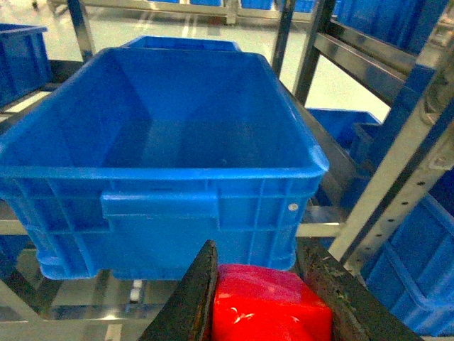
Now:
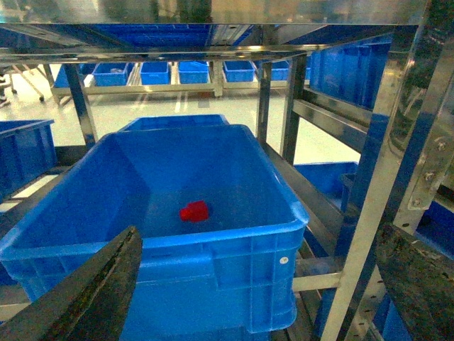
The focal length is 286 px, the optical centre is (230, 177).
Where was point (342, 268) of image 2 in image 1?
[346, 219]
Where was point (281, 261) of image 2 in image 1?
[290, 208]
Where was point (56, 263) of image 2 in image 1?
[45, 185]
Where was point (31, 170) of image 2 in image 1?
[23, 83]
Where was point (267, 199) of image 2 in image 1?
[278, 140]
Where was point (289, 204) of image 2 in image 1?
[307, 147]
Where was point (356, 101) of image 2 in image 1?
[391, 40]
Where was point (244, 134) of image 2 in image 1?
[260, 65]
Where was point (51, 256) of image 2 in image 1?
[38, 176]
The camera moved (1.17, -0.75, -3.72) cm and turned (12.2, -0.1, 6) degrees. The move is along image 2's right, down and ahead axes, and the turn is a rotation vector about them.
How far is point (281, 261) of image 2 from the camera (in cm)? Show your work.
Match in image 1: (290, 208)
Lens distortion: small
Corrected for the turn = (290, 208) rotated by (-12.2, 0.1, -6) degrees = (300, 265)
Shift in x = 300 − 281 = 19 px
Pixels from centre = 300 − 230 = 70 px
Depth = (focal length × move right − pixels from centre × move ahead) ÷ shift = (286 × 1.17 − 70 × (-3.72)) ÷ 19 = (334.62 − (-260.4)) ÷ 19 = 595.02 ÷ 19 = 31.3 cm
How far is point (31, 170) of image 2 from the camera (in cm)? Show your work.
Match in image 1: (23, 83)
Lens distortion: small
Corrected for the turn = (23, 83) rotated by (-12.2, 0.1, -6) degrees = (26, 168)
Shift in x = 26 − 31 = -5 px, too small to triangulate
Depth ≈ 96.7 cm
